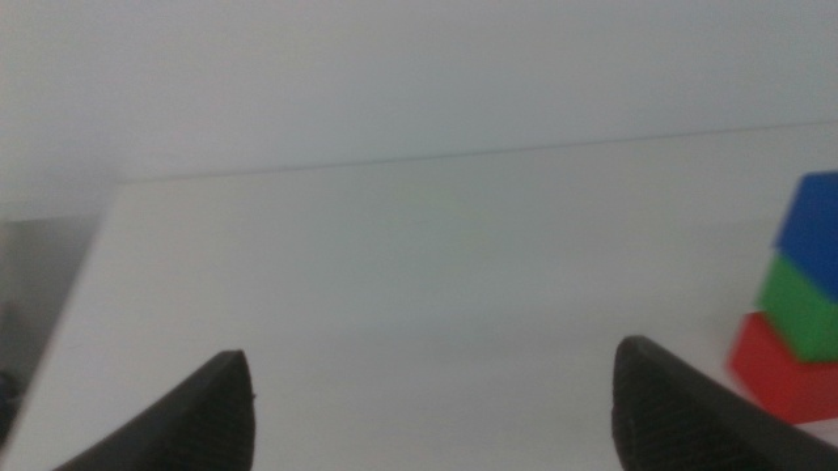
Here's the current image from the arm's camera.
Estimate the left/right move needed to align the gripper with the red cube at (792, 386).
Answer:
right by 0.206 meters
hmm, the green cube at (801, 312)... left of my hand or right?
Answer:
right
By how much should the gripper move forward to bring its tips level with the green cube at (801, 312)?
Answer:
0.188 meters
